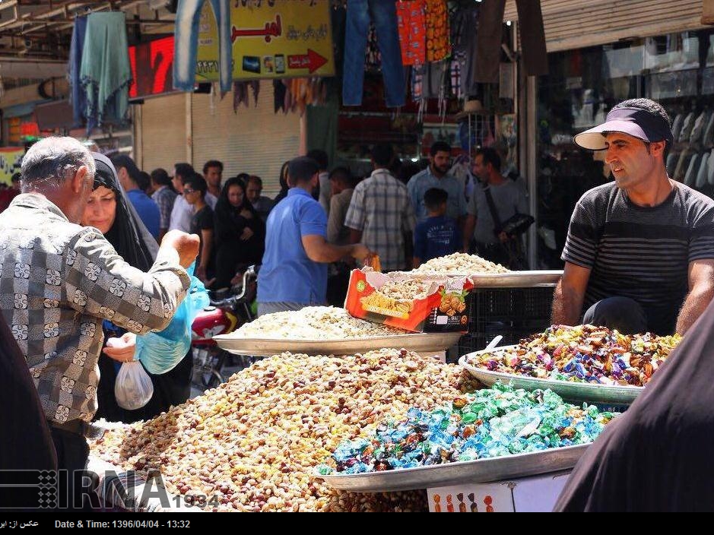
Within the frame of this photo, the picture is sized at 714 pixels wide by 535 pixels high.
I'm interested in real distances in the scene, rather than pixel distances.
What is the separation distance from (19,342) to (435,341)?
229cm

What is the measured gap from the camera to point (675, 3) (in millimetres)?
8247

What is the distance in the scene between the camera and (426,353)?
4860 millimetres

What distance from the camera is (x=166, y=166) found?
1659 centimetres

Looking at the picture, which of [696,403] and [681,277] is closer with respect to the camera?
[696,403]

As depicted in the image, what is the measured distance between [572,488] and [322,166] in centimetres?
938

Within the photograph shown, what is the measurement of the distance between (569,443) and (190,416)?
76.2 inches

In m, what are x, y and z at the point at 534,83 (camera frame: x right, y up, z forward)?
(1.89, 1.97, 10.19)

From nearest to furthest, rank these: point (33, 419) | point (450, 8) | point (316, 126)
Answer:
point (33, 419)
point (450, 8)
point (316, 126)

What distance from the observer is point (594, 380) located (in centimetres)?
345

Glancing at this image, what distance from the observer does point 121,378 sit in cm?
399

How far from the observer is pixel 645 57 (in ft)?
28.8

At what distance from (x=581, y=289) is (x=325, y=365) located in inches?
50.8

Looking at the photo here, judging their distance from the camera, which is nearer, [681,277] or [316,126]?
[681,277]

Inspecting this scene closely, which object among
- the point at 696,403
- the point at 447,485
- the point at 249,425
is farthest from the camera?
the point at 249,425

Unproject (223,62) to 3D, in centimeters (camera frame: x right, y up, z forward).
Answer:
(-123, 188, 876)

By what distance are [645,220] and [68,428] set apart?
2.74 meters

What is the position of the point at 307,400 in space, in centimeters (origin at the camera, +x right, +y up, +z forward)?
(-21, -57, 411)

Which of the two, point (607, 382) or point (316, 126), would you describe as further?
point (316, 126)

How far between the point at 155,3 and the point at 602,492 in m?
10.6

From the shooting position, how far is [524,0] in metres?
7.93

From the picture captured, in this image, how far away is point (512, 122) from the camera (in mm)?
10432

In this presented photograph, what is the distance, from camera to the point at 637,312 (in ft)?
14.0
